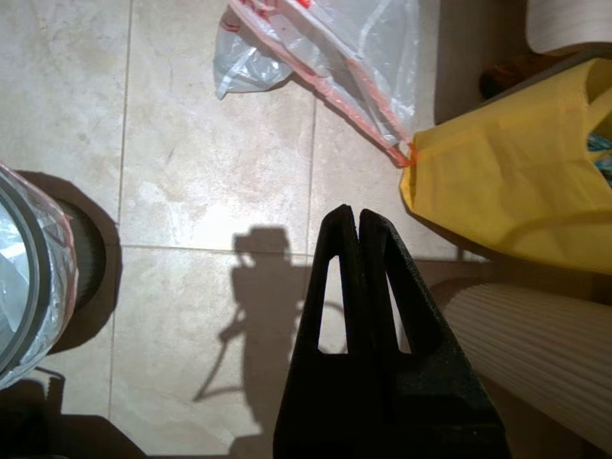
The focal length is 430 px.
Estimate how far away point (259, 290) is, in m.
0.722
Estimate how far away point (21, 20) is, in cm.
65.0
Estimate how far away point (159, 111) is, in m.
0.688
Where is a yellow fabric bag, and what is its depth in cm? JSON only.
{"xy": [504, 182], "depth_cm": 54.1}
